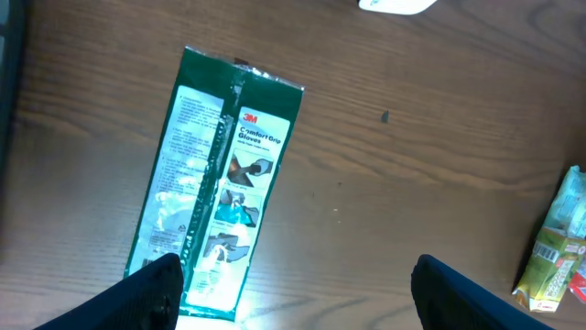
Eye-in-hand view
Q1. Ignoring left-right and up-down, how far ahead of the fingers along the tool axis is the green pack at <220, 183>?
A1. 0.222 m

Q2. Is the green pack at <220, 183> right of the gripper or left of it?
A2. left

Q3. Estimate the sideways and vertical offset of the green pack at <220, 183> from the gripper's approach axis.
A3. left: 0.085 m, then down: 0.095 m

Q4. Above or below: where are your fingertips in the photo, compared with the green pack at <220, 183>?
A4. below

